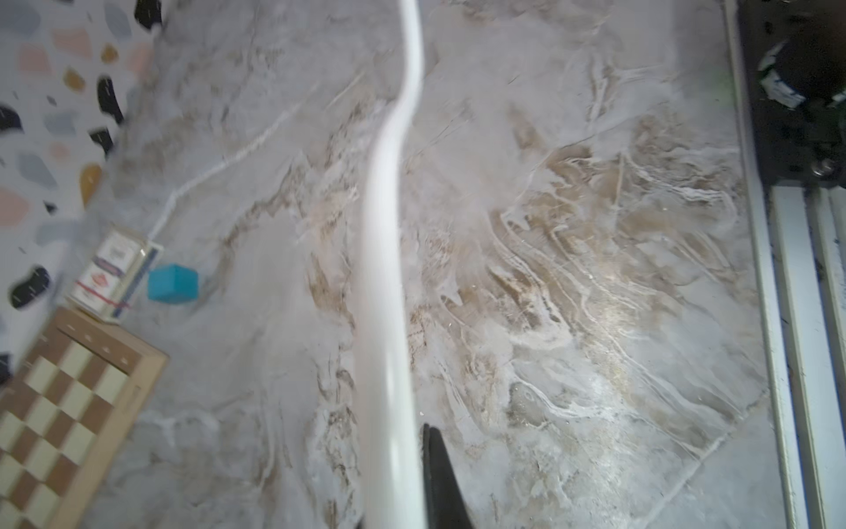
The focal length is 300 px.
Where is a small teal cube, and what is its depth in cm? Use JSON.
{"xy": [172, 281], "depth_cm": 28.8}
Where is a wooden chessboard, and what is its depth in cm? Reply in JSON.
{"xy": [77, 390], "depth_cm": 26.6}
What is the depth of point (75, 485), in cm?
25.6
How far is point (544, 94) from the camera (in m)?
0.321
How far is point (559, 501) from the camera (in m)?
0.227
